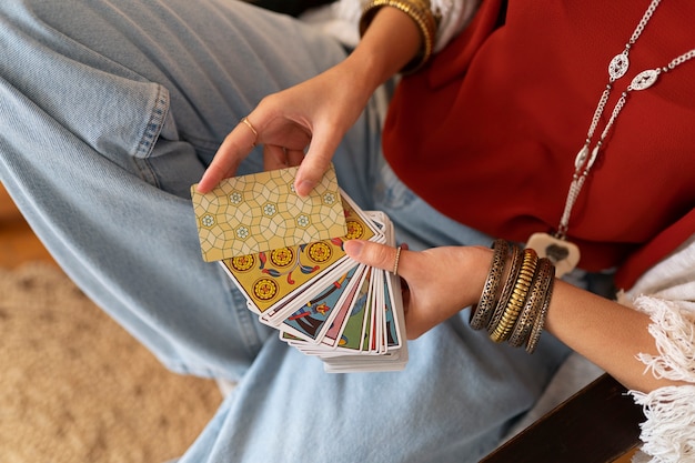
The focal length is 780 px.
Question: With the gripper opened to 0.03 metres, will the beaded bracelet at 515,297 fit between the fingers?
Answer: Nope

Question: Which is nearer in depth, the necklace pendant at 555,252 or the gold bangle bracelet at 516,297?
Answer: The gold bangle bracelet

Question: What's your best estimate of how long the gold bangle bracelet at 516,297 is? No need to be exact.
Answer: 7 centimetres

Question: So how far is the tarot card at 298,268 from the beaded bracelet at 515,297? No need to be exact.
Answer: 15 centimetres

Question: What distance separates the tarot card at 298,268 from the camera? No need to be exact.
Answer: 55 centimetres

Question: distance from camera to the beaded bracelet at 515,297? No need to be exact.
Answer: 55 centimetres

